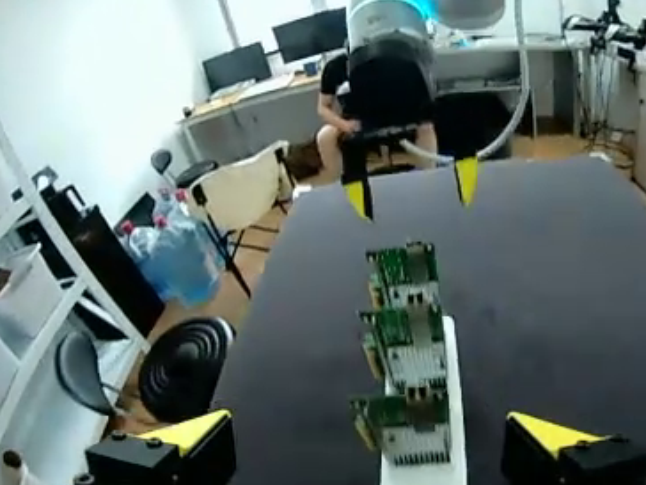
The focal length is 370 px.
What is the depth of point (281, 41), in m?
2.38
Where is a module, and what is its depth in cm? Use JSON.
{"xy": [403, 423], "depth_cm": 24.1}
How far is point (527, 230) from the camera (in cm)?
53.9
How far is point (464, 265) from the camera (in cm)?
51.6
